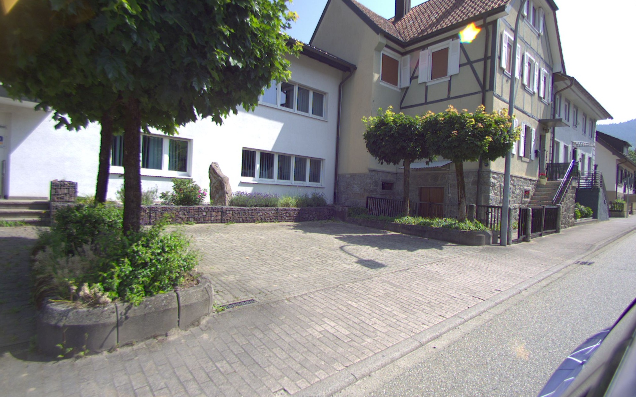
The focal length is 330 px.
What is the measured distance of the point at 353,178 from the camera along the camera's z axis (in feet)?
47.3

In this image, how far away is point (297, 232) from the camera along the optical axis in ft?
29.9

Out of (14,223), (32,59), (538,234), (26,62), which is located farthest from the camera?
(538,234)

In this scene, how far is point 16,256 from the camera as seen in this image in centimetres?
499

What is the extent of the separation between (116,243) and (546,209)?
12.8 metres

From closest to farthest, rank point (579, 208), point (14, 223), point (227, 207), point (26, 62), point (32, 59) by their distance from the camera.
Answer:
point (32, 59)
point (26, 62)
point (14, 223)
point (227, 207)
point (579, 208)

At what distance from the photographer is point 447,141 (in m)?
8.39

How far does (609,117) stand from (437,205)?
18.9 meters

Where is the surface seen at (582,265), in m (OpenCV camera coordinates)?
(5.94, 1.50, 7.27)

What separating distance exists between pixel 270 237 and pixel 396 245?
10.0ft

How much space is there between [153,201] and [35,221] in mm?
4229

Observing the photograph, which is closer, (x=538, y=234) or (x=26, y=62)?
(x=26, y=62)

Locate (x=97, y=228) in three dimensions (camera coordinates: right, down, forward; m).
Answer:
(-2.97, 0.45, 4.52)

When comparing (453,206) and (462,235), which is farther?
(453,206)

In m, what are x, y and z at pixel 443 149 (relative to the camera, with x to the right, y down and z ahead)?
(3.37, -1.14, 8.58)

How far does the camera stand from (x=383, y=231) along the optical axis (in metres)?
10.2

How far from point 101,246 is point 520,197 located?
14.5 metres

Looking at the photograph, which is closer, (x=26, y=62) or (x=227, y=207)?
(x=26, y=62)

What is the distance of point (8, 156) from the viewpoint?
796 cm

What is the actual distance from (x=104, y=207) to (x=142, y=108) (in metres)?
5.54

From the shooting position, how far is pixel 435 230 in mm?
9513

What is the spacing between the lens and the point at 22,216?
7.29m

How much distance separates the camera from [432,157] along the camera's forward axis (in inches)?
442
